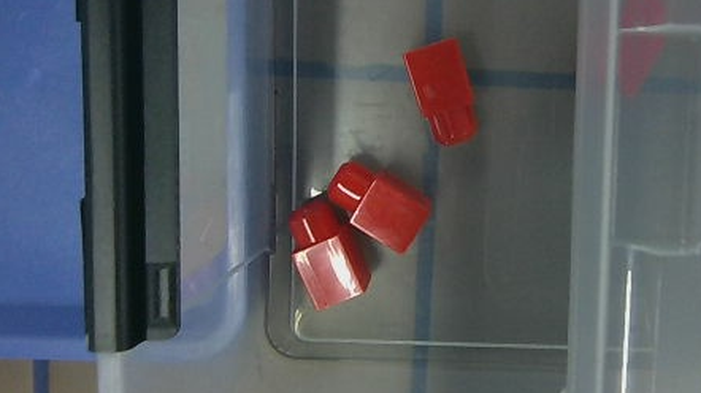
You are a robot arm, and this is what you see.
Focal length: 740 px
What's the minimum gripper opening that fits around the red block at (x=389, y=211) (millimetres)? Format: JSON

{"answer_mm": 36}

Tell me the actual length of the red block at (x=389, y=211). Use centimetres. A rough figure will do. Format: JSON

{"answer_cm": 6}

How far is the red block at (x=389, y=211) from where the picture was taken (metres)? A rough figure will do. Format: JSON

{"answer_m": 0.41}

